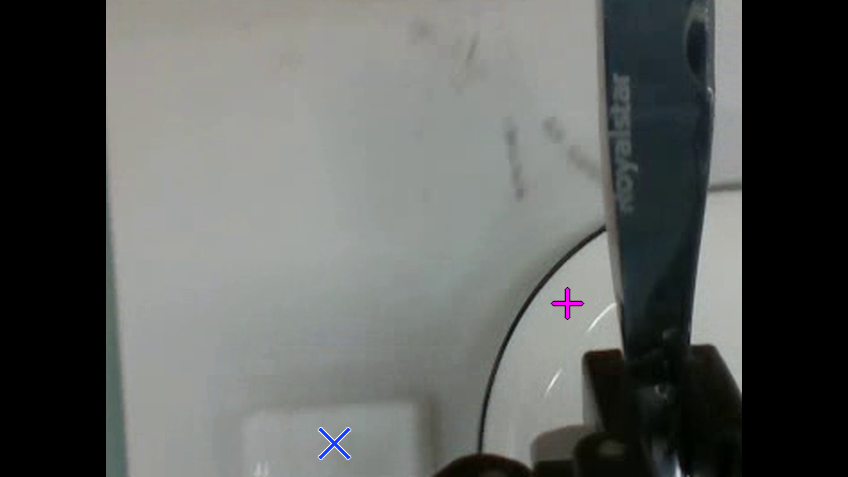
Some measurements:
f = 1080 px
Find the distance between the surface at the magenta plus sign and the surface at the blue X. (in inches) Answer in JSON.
{"estimate_in": 4.7}

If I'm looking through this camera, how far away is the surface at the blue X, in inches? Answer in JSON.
{"estimate_in": 17.0}

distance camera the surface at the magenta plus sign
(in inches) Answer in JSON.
{"estimate_in": 14.8}

